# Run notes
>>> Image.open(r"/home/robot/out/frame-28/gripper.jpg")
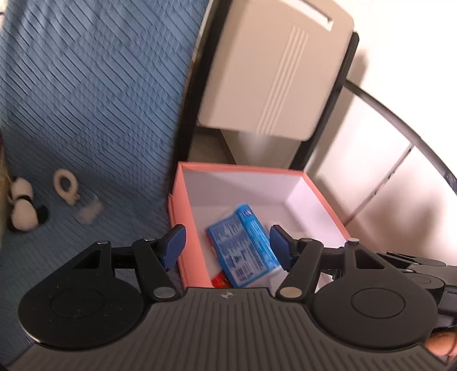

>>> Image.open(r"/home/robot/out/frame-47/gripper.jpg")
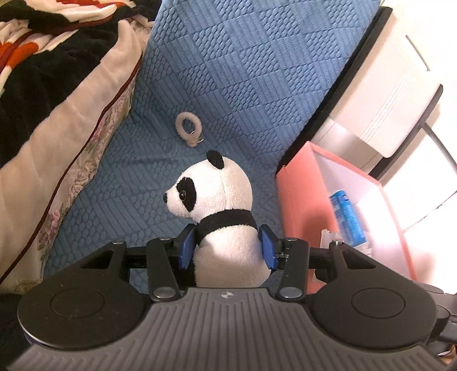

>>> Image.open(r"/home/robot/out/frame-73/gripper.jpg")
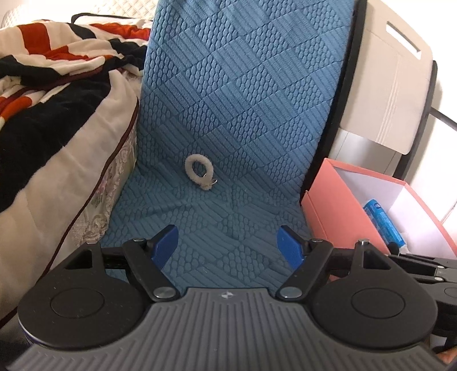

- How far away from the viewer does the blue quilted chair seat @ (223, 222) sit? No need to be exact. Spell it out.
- thirty-six centimetres
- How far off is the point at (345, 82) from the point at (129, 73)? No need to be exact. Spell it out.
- forty-six centimetres
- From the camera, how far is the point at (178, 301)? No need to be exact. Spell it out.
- six centimetres
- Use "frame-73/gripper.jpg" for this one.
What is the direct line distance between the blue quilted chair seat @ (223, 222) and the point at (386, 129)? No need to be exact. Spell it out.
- forty-four centimetres
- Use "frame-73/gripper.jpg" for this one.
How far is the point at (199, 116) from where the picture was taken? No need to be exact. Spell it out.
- thirty-eight centimetres
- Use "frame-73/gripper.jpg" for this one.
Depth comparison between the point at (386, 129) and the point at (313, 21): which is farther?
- the point at (386, 129)
